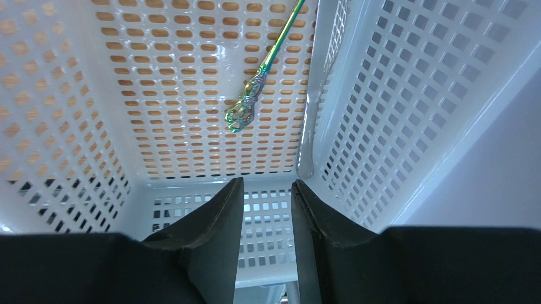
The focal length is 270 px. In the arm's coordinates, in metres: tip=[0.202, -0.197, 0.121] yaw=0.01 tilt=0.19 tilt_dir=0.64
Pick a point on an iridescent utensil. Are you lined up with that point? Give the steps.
Iridescent utensil: at (239, 114)
Going straight down, the gripper lands at: (247, 87)
Offset right in the picture ≈ -0.009 m
Offset up in the picture ≈ -0.027 m
Picture right, in the arm's axes = (cos(yaw), sin(yaw)) = (cos(0.01), sin(0.01)) = (1.000, 0.010)
Picture up, in the arm's axes = (-sin(yaw), cos(yaw)) = (-0.010, 1.000)
Move = offset right * picture right + offset up * picture up = -0.009 * (1.000, 0.010) + (-0.027) * (-0.010, 1.000) = (-0.009, -0.027) m
Target = tip + move = (0.202, -0.197) + (-0.009, -0.027) = (0.193, -0.224) m
Length of the move = sqrt((-0.009)^2 + (-0.027)^2) = 0.028 m
Lined up (within 0.02 m)? 0.028 >= 0.02, so no
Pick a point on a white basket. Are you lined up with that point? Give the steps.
White basket: at (124, 70)
Going straight down, the gripper lands at: (247, 87)
Offset right in the picture ≈ -0.090 m
Offset up in the picture ≈ 0.022 m
Picture right, in the arm's axes = (cos(yaw), sin(yaw)) = (cos(0.01), sin(0.01)) = (1.000, 0.010)
Picture up, in the arm's axes = (-sin(yaw), cos(yaw)) = (-0.010, 1.000)
Move = offset right * picture right + offset up * picture up = -0.090 * (1.000, 0.010) + 0.022 * (-0.010, 1.000) = (-0.090, 0.021) m
Target = tip + move = (0.202, -0.197) + (-0.090, 0.021) = (0.112, -0.176) m
Length of the move = sqrt((-0.090)^2 + 0.021^2) = 0.092 m
Lined up (within 0.02 m)? 0.092 >= 0.02, so no
